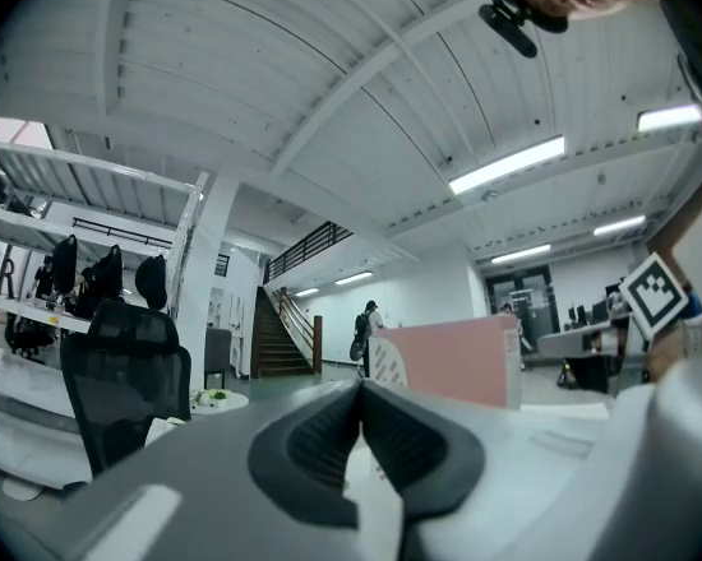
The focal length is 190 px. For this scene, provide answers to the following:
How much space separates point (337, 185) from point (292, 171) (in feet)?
1.826

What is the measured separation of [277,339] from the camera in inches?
158.11

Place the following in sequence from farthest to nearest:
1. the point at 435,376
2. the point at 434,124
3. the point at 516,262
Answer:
1. the point at 516,262
2. the point at 434,124
3. the point at 435,376

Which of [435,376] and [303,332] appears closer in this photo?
[435,376]

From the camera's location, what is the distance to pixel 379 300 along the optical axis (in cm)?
423.3

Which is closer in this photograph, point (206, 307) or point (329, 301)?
point (206, 307)

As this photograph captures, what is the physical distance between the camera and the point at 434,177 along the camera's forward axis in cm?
201.5

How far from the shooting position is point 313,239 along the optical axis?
16.116 ft

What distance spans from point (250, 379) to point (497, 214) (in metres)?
4.919

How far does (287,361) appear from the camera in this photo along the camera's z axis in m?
3.685

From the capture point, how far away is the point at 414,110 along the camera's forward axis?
4.192 ft

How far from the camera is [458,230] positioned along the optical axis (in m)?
3.036

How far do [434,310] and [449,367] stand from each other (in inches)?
136.88

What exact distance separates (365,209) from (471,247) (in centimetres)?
251.7

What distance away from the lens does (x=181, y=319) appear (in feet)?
3.546

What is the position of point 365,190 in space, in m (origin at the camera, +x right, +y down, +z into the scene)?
(0.182, -1.137, 2.301)

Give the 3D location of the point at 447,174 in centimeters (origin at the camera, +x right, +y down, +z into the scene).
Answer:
(110.6, -124.1, 193.2)

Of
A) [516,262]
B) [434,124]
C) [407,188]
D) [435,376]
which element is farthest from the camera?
[516,262]

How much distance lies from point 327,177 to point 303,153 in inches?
16.37

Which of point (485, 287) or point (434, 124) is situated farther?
point (485, 287)

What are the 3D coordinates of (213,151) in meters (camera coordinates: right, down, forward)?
(-1.297, -1.234, 1.408)

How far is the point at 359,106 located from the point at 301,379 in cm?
383.9

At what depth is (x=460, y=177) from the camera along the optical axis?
150.3cm
